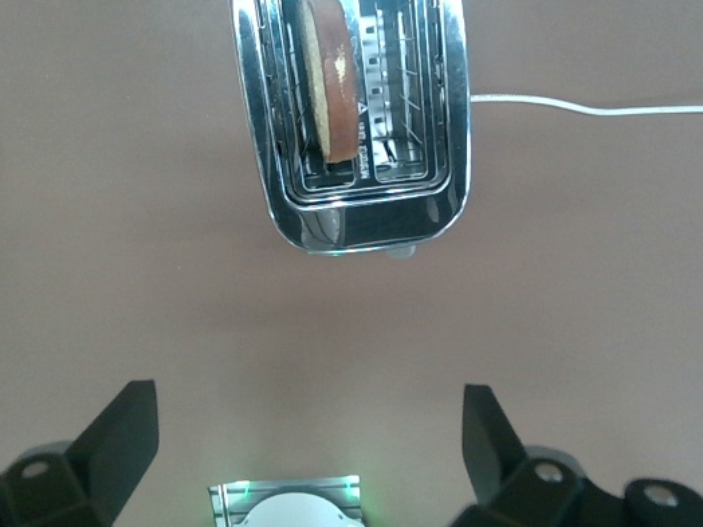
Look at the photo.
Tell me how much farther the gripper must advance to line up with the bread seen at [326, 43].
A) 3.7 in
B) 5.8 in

B

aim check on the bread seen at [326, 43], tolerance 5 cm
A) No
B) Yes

A

